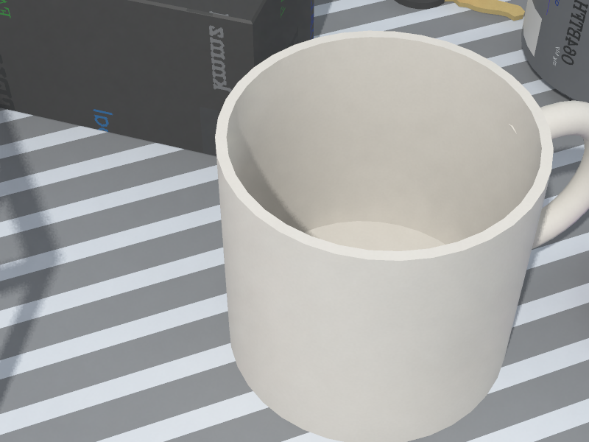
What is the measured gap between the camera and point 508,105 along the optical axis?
0.297 m

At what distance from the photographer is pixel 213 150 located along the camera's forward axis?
391 mm

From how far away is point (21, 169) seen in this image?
38.8cm

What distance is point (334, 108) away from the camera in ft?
1.068

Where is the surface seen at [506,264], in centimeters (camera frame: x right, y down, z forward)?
(5.4, 1.1, 26.9)

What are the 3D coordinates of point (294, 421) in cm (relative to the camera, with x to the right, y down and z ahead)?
(0.0, 6.0, 31.4)

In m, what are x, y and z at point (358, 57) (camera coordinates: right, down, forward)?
(0.019, -0.048, 0.313)

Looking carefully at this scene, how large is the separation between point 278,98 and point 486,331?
0.090 metres

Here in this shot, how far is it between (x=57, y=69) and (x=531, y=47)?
0.183 meters

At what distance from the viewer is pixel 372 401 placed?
11.56 inches

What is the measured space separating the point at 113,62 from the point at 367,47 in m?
0.107

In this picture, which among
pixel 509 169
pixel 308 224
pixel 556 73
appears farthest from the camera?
pixel 556 73

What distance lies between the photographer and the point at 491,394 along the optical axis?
12.68 inches

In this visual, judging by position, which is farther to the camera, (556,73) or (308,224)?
(556,73)

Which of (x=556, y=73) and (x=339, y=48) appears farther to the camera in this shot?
(x=556, y=73)

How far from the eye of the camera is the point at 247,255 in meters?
0.276

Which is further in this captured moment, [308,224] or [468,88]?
[308,224]

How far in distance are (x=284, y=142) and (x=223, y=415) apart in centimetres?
8.5

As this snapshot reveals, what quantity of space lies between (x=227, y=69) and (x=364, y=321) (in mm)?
127

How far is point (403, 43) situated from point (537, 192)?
69mm

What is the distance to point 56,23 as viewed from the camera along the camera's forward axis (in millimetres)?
369

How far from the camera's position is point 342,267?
0.254 m

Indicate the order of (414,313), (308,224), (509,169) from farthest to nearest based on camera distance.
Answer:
(308,224) > (509,169) > (414,313)
